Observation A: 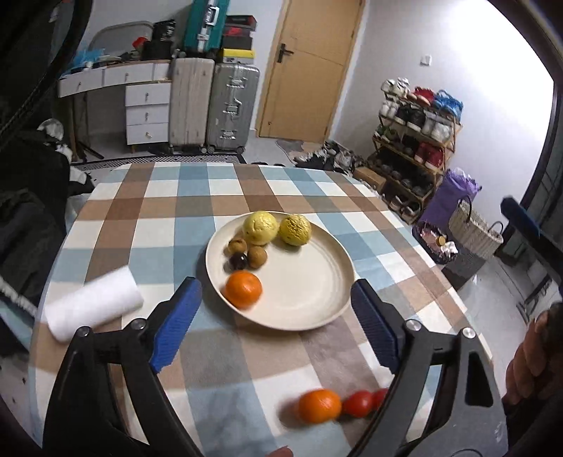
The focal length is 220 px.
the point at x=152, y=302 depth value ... 9.4 in.
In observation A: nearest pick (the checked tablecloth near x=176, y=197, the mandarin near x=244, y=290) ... The mandarin.
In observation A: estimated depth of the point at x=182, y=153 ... 75.4 in.
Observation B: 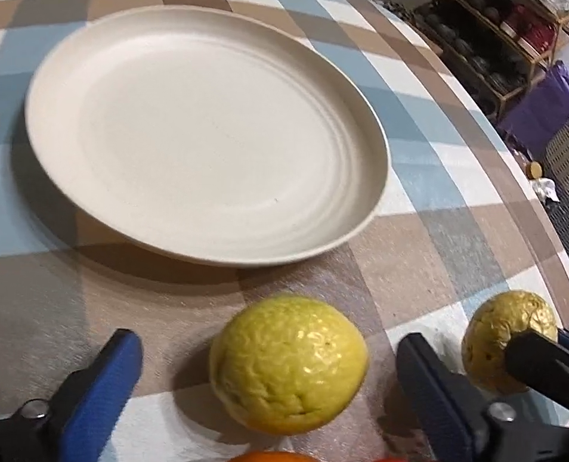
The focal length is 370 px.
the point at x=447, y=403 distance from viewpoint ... 3.2 in.
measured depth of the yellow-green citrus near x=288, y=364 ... 4.7 in.
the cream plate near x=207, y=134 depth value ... 8.8 in.
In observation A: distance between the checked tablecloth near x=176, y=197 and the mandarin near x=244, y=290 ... 11.2 in.
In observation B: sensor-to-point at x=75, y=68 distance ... 7.6 in.
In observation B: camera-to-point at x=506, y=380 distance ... 6.0 in.
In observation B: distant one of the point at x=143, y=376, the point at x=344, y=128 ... The point at x=344, y=128.
